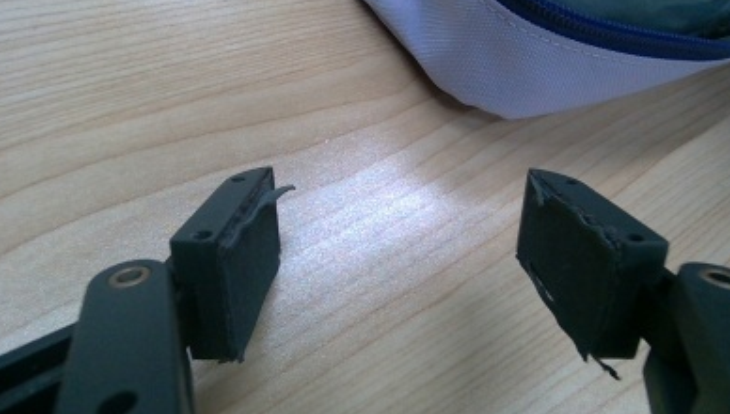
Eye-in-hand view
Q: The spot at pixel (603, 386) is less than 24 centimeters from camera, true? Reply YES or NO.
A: YES
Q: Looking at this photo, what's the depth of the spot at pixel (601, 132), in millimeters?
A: 157 millimeters
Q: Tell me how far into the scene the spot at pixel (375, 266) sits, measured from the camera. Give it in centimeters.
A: 11.3 centimeters
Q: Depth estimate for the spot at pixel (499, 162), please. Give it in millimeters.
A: 139 millimeters
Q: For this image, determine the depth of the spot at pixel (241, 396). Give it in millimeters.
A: 93 millimeters
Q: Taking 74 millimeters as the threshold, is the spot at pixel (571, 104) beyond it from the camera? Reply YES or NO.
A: YES
